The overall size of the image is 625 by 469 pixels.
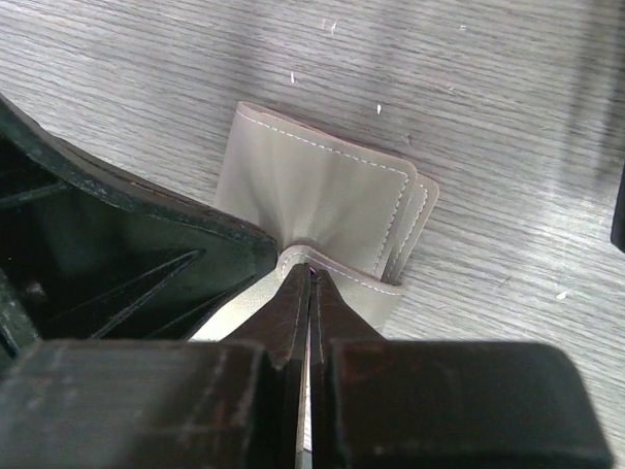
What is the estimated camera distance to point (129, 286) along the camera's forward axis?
108 millimetres

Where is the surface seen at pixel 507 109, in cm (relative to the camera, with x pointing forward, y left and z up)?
(13.0, -6.4, 4.1)

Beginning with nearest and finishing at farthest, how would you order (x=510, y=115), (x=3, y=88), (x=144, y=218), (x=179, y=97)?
(x=144, y=218) → (x=510, y=115) → (x=179, y=97) → (x=3, y=88)

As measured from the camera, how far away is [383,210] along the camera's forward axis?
13.5 cm

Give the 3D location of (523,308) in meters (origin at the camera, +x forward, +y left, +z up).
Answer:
(0.150, -0.079, -0.028)

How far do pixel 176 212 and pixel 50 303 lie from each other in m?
0.036

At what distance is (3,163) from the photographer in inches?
2.85

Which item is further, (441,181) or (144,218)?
(441,181)

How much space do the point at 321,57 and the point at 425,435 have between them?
0.138m

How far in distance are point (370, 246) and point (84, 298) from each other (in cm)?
8.8

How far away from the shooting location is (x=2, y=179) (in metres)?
0.074

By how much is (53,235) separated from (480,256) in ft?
0.438

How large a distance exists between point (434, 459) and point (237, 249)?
11.0 centimetres

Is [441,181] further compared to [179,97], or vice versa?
[179,97]

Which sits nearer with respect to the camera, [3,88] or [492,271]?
[492,271]

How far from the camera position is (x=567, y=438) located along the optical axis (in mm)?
30

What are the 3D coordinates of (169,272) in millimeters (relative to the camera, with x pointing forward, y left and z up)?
(117, 41, -11)

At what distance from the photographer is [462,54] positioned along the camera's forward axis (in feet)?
0.425

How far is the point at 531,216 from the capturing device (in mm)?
139

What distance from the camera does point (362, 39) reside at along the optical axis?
0.138 m

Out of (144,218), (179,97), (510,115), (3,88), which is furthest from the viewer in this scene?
(3,88)

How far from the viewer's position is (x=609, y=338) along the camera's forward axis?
0.144m

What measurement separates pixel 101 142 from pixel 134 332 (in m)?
0.112
